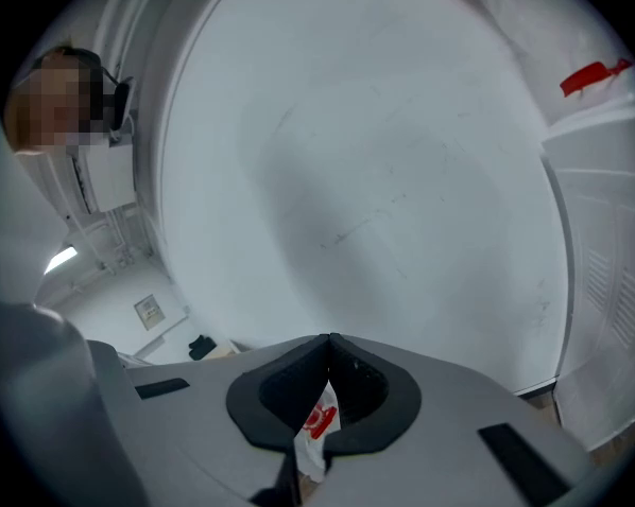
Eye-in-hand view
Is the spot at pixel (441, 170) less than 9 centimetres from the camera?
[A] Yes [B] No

B

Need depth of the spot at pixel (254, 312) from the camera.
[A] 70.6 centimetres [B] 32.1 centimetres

A

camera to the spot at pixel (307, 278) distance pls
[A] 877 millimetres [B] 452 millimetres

B

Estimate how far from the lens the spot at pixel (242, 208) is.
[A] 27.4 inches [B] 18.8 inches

B

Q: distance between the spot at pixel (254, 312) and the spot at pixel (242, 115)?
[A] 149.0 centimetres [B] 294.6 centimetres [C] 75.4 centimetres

C

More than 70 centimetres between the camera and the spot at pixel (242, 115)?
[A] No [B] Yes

A

